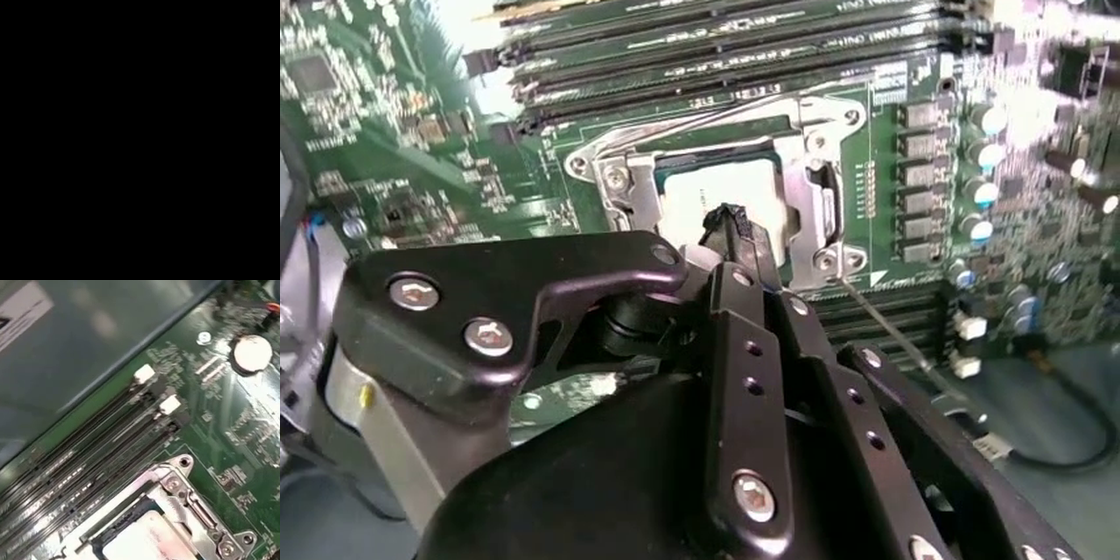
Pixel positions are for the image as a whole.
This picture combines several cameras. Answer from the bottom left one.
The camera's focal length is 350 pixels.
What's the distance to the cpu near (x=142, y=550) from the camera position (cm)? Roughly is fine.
18 centimeters
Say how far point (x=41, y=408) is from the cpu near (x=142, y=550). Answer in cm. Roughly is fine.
9 centimeters
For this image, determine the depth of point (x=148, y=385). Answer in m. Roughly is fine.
0.19 meters
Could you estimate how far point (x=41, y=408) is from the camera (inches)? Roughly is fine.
7 inches
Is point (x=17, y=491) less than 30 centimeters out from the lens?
yes
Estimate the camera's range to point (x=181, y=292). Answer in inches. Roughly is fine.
7 inches
